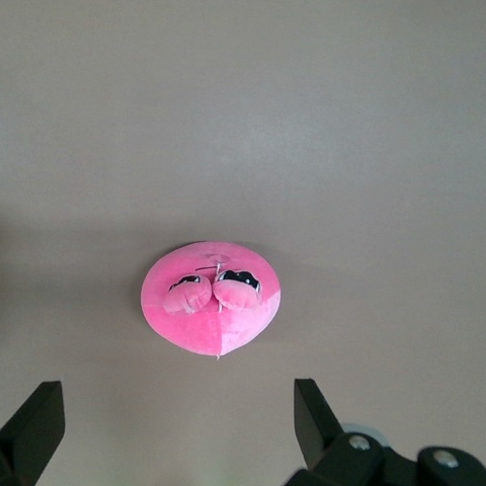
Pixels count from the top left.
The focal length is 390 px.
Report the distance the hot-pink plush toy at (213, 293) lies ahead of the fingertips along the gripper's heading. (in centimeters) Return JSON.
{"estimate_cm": 28.3}
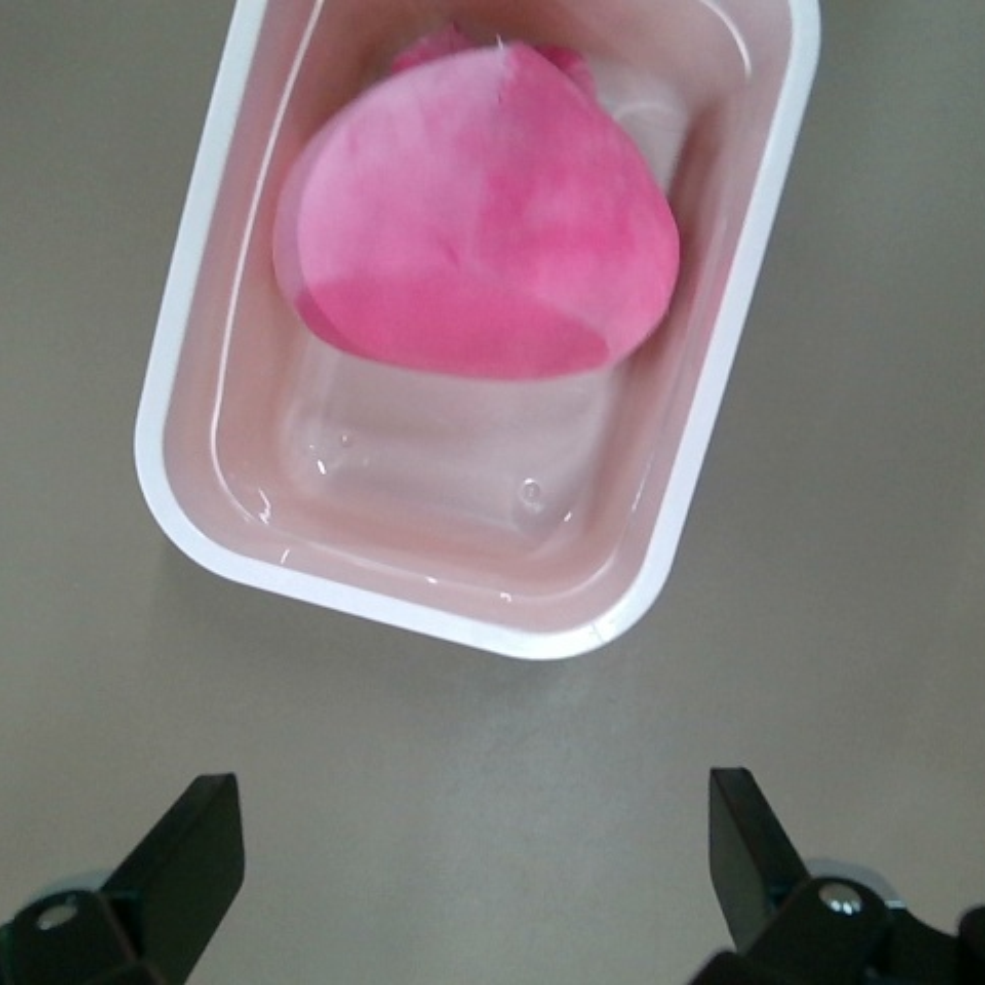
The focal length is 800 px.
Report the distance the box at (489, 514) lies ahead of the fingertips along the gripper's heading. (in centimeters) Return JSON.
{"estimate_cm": 30.0}
